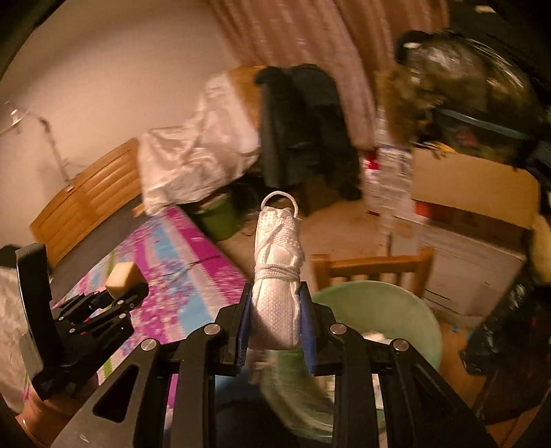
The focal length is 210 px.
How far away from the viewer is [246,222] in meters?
1.648

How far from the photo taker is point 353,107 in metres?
0.912

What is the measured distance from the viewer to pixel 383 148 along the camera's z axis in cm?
75.4

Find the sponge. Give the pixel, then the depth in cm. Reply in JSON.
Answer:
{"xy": [122, 274], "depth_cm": 18.4}

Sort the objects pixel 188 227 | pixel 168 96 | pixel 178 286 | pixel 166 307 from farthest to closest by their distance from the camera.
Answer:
pixel 168 96 > pixel 188 227 > pixel 178 286 > pixel 166 307

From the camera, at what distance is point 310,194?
1.460 meters

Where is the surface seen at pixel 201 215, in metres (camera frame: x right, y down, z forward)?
(-0.504, -0.137, 1.399)

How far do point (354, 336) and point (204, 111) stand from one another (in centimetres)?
194.1

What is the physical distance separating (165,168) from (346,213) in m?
1.308

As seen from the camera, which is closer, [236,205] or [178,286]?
[178,286]

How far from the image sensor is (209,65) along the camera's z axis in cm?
164.7

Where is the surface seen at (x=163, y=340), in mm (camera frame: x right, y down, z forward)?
(-239, 225, 368)

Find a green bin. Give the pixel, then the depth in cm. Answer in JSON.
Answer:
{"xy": [389, 310], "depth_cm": 31.7}

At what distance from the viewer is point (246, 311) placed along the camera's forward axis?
97mm

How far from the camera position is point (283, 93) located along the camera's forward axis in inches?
36.14

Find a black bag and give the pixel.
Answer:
(510, 331)

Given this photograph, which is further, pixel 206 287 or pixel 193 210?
pixel 193 210

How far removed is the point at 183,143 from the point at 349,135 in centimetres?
116.1

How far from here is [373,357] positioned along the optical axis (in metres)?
0.064

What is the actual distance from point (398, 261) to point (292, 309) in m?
0.334
